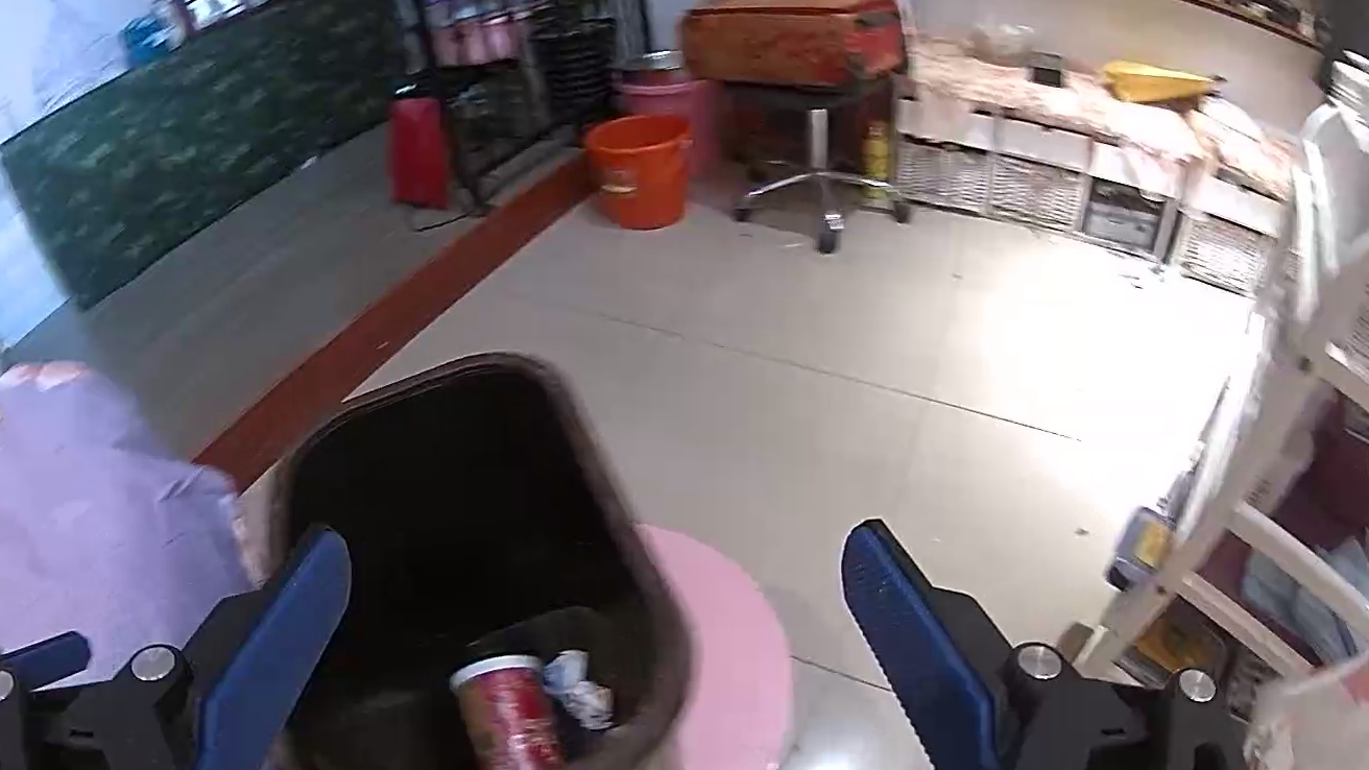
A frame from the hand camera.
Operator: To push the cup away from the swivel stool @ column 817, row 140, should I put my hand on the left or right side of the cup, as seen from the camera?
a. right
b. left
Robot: a.
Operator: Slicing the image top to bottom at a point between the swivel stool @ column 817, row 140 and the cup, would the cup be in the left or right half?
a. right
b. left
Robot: b.
